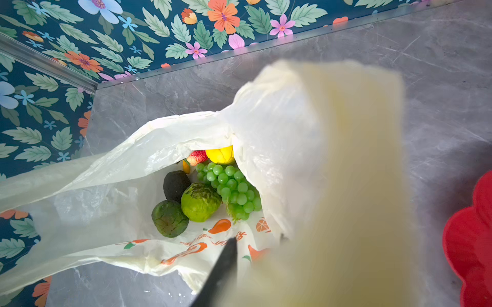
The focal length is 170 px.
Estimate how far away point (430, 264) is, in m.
0.25
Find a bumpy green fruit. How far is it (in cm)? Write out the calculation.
Pixel: (199, 202)
Endpoints: (186, 188), (212, 215)
Span in the image = sqrt((212 - 186)^2 + (215 - 188)^2) = 37 px
True span: about 6.6 cm
Distance from the camera = focal length * true span / span in the image = 170 * 6.6 / 37 = 30.3 cm
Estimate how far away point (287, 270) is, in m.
0.07
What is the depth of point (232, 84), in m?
0.44
